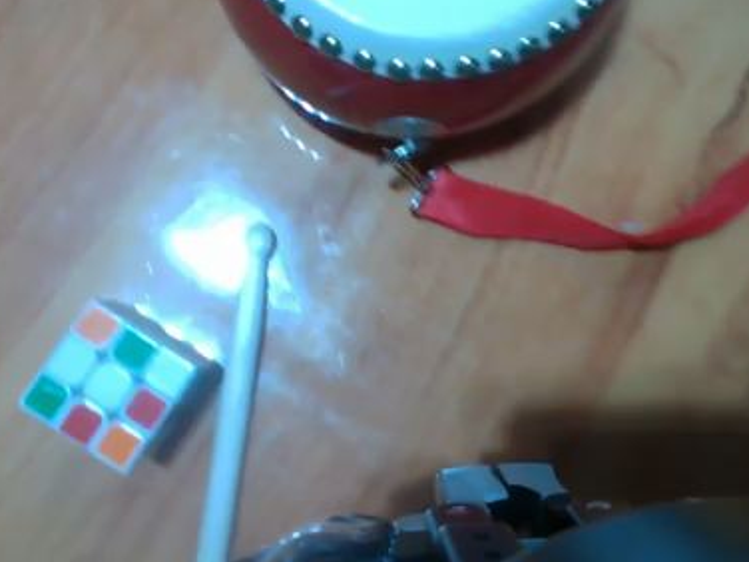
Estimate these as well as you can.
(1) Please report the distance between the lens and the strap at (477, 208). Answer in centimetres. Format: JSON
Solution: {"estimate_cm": 45.0}
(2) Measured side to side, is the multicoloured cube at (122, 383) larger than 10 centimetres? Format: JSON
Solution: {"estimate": false}
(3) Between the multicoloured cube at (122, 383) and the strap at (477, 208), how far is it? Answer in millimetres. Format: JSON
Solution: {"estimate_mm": 191}
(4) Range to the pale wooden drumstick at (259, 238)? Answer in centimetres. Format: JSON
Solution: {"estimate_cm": 45.2}
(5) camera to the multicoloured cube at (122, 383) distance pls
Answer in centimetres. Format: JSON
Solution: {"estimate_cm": 40.0}
